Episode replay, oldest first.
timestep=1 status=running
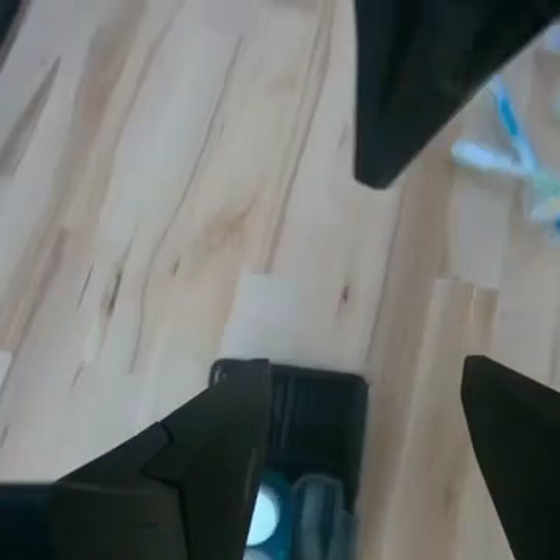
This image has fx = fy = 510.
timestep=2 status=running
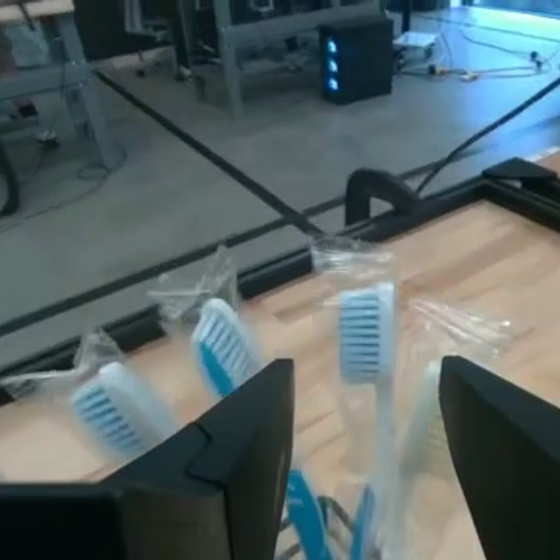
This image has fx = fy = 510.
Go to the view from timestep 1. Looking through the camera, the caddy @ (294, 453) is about 24.1 centimeters away.
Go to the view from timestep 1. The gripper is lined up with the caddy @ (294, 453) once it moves 2.6 centimeters left and 10.3 centimeters down.
